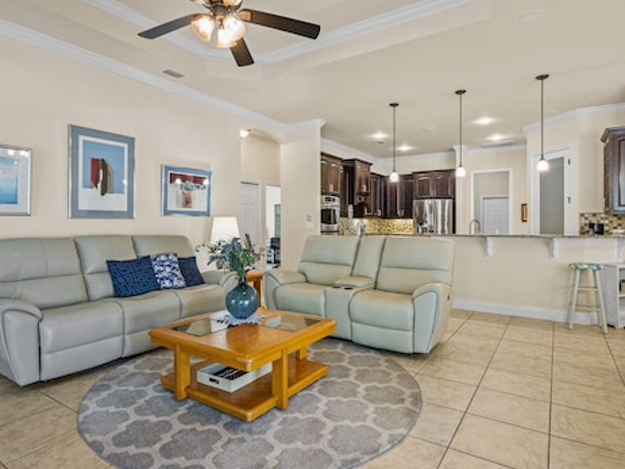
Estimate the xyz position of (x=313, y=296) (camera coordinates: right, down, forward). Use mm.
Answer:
(15, 615, 3823)

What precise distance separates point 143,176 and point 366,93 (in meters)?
3.01

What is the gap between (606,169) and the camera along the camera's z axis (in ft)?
16.9

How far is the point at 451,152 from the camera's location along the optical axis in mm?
8854

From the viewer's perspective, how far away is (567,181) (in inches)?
233

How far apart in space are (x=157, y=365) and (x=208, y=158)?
3.00m

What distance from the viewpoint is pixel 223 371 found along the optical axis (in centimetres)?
263

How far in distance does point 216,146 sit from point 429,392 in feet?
13.7

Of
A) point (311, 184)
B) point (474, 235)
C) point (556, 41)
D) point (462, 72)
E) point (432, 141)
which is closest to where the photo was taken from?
point (556, 41)

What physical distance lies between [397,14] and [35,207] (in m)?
3.80

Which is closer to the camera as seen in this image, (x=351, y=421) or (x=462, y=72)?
(x=351, y=421)

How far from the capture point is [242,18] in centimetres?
248

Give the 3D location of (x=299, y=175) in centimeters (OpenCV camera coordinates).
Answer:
(-23, -102, 638)

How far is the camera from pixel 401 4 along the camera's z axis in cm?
324

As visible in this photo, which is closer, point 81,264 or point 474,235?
point 81,264

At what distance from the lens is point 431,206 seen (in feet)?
28.7

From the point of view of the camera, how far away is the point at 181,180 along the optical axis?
4867 millimetres

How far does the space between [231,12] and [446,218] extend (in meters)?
7.21

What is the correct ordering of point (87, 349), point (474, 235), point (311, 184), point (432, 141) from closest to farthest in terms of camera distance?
point (87, 349) < point (474, 235) < point (311, 184) < point (432, 141)

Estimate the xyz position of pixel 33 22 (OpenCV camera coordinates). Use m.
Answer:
(-2.44, -1.86, 3.24)

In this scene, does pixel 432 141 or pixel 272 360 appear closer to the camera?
pixel 272 360

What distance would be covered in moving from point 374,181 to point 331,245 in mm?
4620

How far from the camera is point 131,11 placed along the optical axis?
3.34 metres
